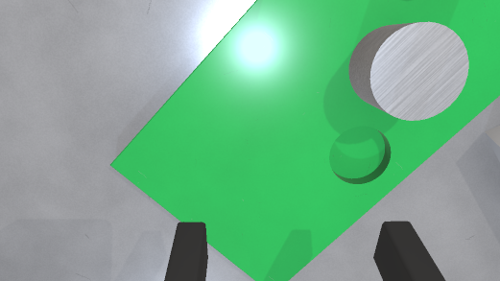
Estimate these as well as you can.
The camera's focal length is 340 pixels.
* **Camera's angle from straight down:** 17°
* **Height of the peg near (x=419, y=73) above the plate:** 0.027 m
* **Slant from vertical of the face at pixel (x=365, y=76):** 0°
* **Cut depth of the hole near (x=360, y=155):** 0.007 m
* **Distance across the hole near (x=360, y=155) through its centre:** 0.031 m
